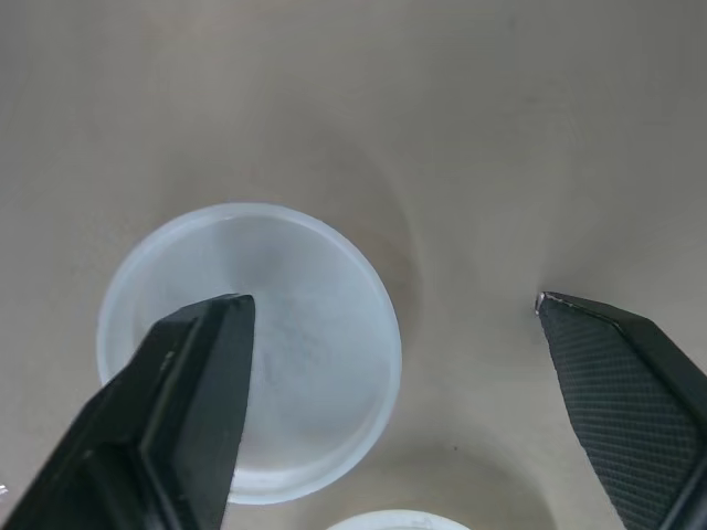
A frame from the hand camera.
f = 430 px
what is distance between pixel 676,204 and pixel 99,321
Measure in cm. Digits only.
13.4
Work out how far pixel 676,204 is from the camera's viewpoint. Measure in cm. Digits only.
9.1
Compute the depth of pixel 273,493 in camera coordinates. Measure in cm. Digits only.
10.0
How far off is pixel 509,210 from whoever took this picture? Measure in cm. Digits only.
9.5
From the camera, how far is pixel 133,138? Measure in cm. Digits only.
10.1
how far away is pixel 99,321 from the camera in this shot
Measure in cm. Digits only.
10.4
